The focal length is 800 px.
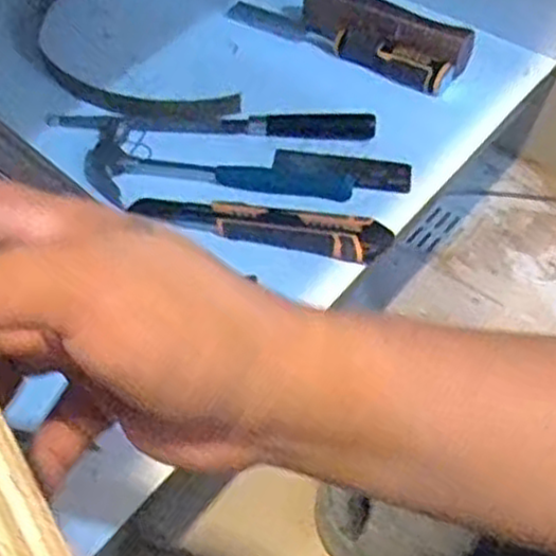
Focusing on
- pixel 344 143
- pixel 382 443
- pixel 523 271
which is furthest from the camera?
pixel 523 271

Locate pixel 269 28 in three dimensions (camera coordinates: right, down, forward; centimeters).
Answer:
(-1.0, -29.2, 93.8)

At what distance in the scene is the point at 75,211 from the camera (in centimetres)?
24.7

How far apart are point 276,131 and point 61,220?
592 mm

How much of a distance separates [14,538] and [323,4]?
0.815m

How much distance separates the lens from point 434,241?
0.953 m

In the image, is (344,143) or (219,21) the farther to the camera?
(219,21)

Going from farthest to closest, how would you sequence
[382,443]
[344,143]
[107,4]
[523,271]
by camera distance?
[107,4]
[523,271]
[344,143]
[382,443]

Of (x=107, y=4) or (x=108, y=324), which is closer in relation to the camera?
(x=108, y=324)

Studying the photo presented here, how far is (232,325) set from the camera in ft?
0.740

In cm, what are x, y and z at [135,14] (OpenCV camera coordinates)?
(-18.7, -34.5, 105.0)

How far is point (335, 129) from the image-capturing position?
0.815 meters

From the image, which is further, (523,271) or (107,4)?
(107,4)

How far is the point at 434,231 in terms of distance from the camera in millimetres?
960

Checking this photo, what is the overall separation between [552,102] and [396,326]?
0.841 meters

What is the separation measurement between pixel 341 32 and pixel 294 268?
0.329 meters

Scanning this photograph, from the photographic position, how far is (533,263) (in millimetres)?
925

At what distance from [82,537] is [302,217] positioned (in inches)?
13.24

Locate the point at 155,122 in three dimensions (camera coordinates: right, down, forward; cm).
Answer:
(-12.6, -15.9, 81.7)

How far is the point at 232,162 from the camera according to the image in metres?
0.782

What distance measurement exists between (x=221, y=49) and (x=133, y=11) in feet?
0.660

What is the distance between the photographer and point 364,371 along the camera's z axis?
0.237m

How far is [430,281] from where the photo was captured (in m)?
0.910
